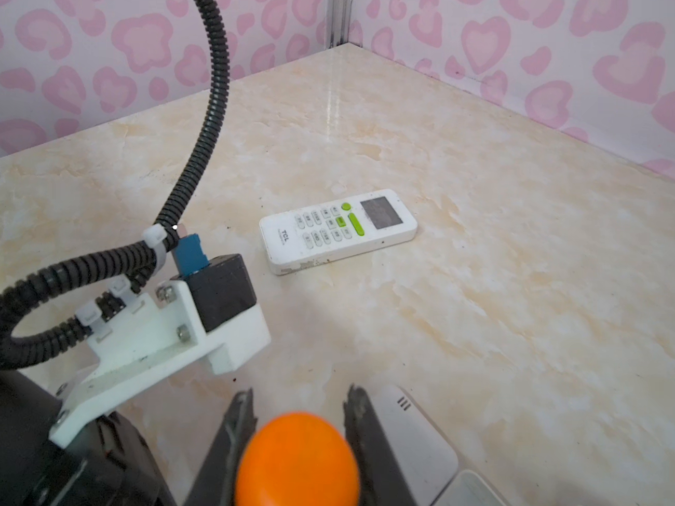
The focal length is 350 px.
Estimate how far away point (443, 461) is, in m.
0.19
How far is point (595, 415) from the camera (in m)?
0.22
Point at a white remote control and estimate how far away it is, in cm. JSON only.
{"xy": [316, 234], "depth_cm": 31.0}
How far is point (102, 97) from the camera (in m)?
0.53
